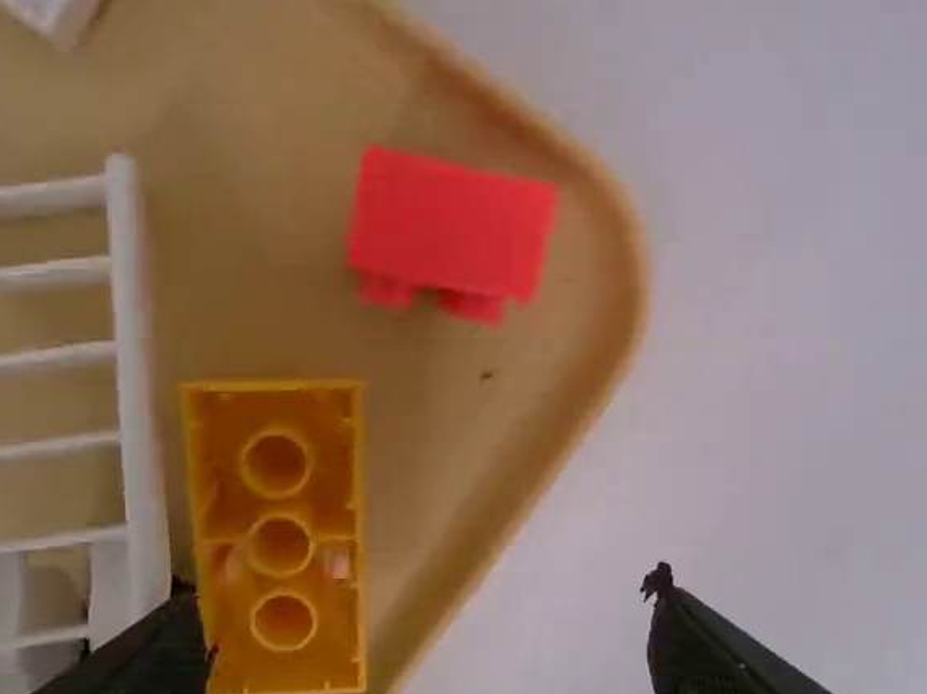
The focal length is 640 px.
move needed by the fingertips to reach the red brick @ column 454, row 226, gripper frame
Right by 0.4 cm, up by 5.2 cm, forward by 3.5 cm.
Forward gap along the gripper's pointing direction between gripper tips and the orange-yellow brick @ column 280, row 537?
2.9 cm.
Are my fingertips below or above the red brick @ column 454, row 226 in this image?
Below.
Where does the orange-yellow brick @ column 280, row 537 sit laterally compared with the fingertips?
Left by 2.9 cm.
